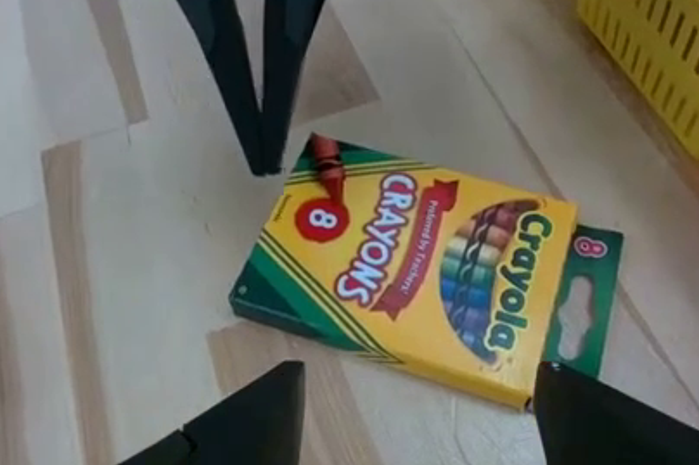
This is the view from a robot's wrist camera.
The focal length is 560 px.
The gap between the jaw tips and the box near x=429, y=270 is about 7.4 cm.
